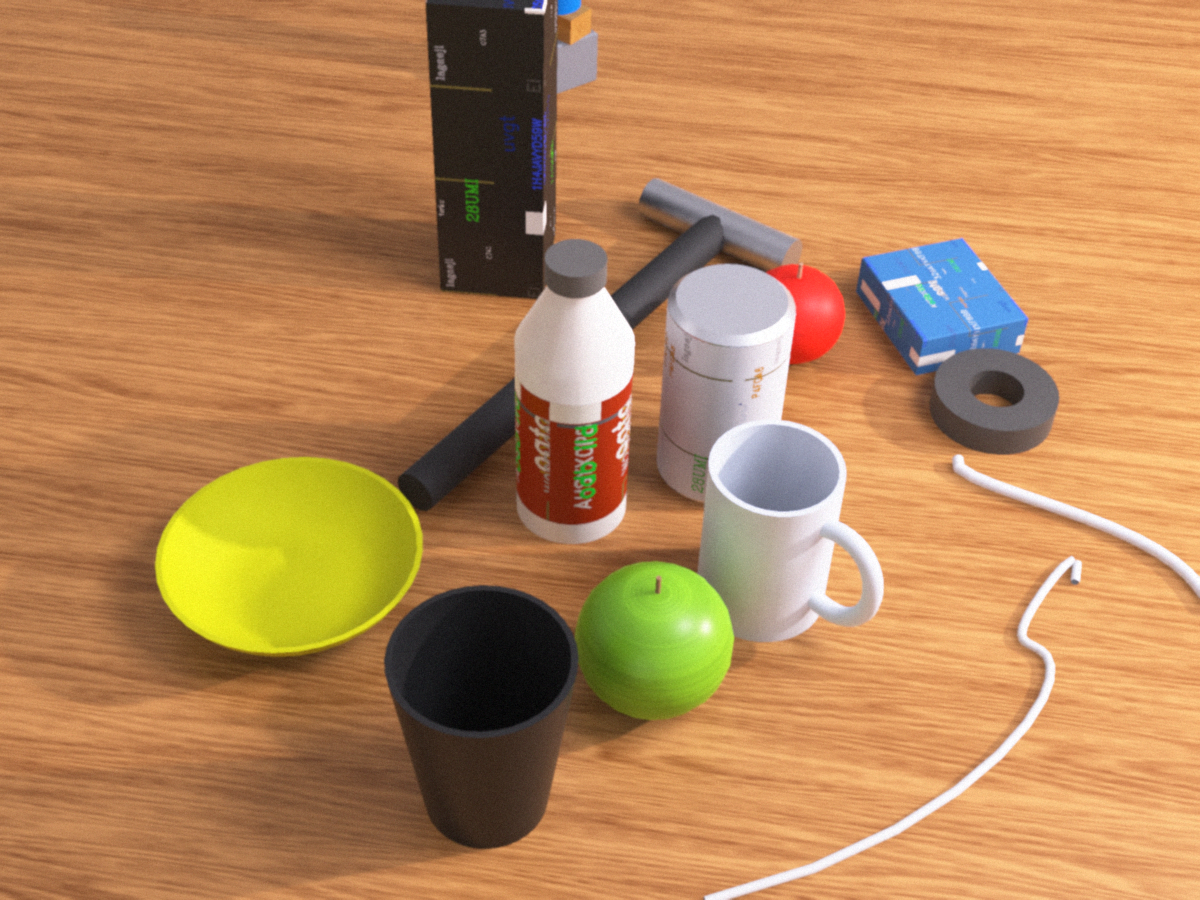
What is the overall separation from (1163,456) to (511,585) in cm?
38.6

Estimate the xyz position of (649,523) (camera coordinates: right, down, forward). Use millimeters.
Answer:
(27, 40, 899)

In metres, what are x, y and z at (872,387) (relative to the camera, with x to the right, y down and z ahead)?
(0.163, -0.037, 0.984)

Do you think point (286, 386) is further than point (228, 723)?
Yes

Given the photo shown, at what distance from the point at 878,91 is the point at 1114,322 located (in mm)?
288

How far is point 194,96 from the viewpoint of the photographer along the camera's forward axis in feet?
3.91

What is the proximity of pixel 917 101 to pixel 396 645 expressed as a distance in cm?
69.0

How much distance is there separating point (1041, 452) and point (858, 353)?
5.03 inches

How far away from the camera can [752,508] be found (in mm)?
780

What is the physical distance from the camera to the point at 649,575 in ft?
2.56

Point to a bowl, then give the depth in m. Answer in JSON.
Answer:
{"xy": [289, 556], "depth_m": 0.870}

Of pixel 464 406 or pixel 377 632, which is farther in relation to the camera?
pixel 464 406

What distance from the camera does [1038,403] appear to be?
0.95 m

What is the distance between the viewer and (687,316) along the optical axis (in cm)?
83.6

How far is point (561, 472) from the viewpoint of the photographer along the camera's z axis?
850 mm

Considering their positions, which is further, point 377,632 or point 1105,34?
point 1105,34

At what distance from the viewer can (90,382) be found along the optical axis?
0.97m

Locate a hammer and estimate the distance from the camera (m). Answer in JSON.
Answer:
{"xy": [635, 303], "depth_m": 0.999}

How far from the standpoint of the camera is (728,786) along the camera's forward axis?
30.63 inches
